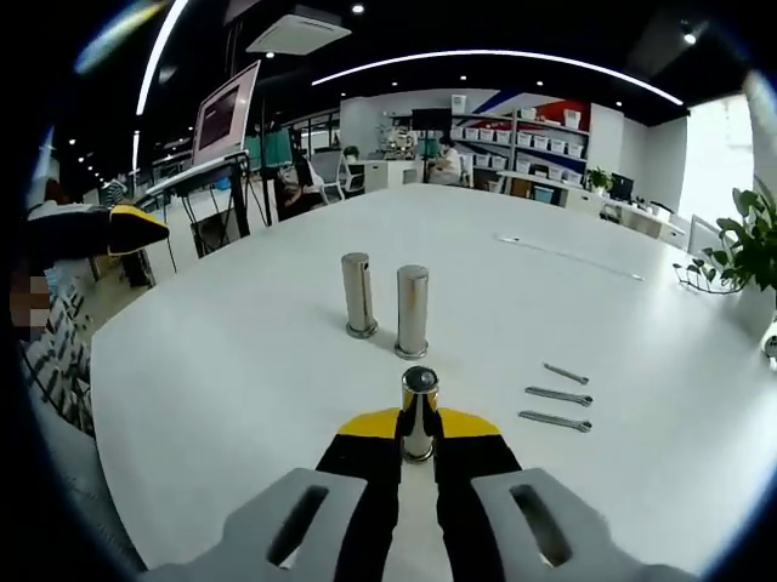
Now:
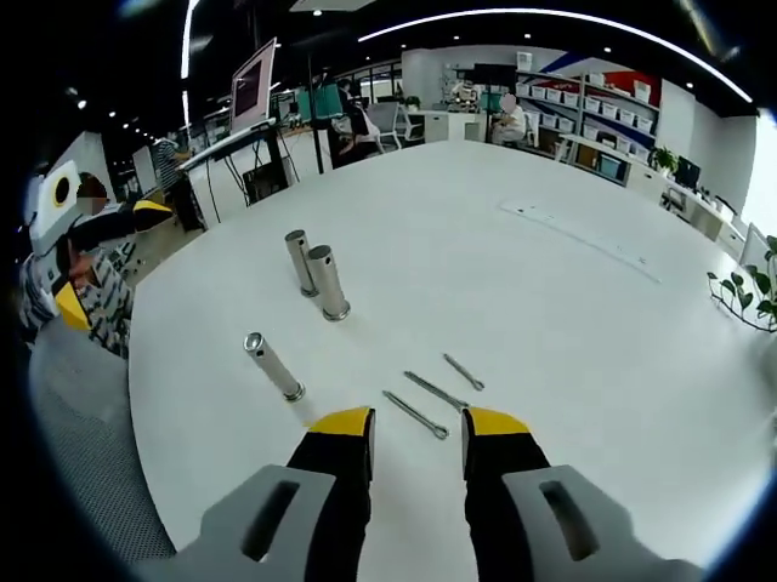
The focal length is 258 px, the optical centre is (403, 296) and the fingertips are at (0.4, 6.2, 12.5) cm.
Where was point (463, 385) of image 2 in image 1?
[572, 384]
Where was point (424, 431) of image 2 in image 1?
[570, 431]
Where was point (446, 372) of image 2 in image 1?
[554, 378]
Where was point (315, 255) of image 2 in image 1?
[409, 274]
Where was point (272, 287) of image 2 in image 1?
[309, 330]
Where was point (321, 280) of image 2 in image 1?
[410, 306]
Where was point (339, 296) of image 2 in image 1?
[422, 326]
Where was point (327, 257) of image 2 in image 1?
[425, 276]
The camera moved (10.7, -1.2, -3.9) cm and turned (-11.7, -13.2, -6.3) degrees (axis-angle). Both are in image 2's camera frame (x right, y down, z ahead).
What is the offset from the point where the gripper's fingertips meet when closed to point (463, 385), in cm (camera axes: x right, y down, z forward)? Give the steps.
In image 1: (572, 384)
Lens distortion: too large to triangulate
Estimated depth ≈ 16.9 cm
Right of the camera ≈ 4.2 cm
Down from the camera ≈ 6.2 cm
From the fingertips = (right, down, depth) - fingertips = (4.2, 6.2, 16.9) - (0.4, 6.2, 12.5) = (3.8, 0.0, 4.4) cm
Between the fingers? no
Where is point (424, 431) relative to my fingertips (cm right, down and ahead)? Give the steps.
In image 1: (570, 431)
Lens distortion: too large to triangulate
Estimated depth ≈ 14.7 cm
Right of the camera ≈ 1.3 cm
Down from the camera ≈ 8.5 cm
From the fingertips = (right, down, depth) - fingertips = (1.3, 8.5, 14.7) - (0.4, 6.2, 12.5) = (0.9, 2.3, 2.2) cm
Between the fingers? no
